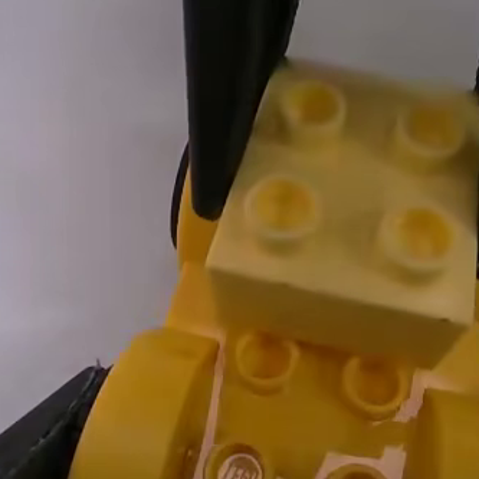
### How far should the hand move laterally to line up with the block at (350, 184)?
Right: 0.9 cm

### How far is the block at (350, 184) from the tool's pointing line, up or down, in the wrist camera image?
Up: 4.0 cm

